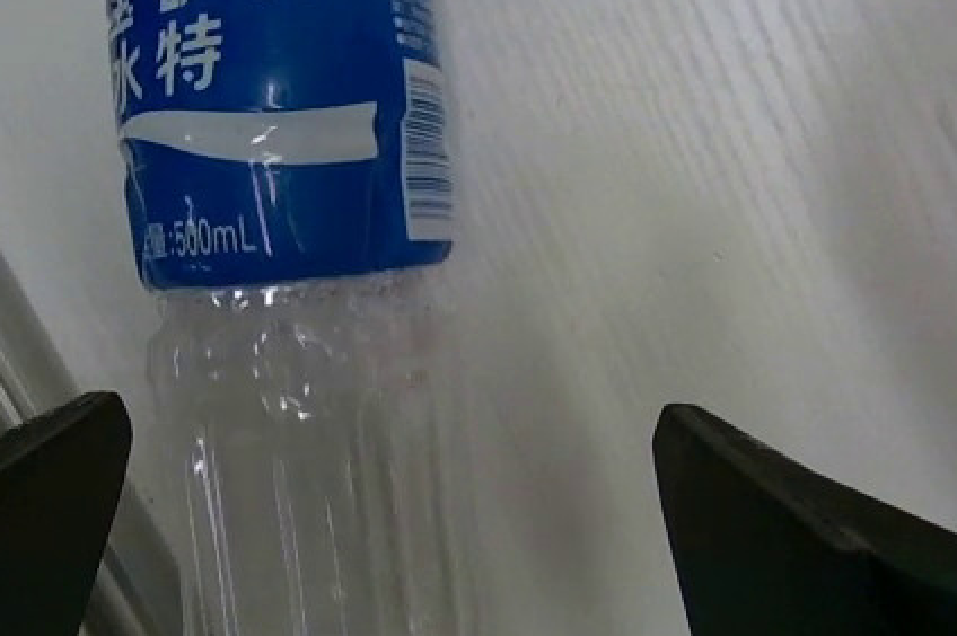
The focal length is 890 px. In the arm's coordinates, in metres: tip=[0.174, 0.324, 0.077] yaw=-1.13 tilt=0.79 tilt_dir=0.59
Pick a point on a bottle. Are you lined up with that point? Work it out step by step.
Bottle: pixel (290, 316)
Where the gripper would land if lowered straight down: (427, 381)
Offset right in the picture ≈ -0.018 m
Offset up in the picture ≈ 0.018 m
Picture right, in the arm's axes = (cos(yaw), sin(yaw)) = (cos(-1.13), sin(-1.13)) = (0.427, -0.904)
Picture up, in the arm's axes = (-sin(yaw), cos(yaw)) = (0.904, 0.427)
Move = offset right × picture right + offset up × picture up = -0.018 × (0.427, -0.904) + 0.018 × (0.904, 0.427) = (0.009, 0.024) m
New position = tip + move = (0.174, 0.324) + (0.009, 0.024) = (0.183, 0.348) m
Distance to move = √(0.009² + 0.024²) = 0.026 m
Lined up (within 0.02 m)? 0.026 ≥ 0.02, so no
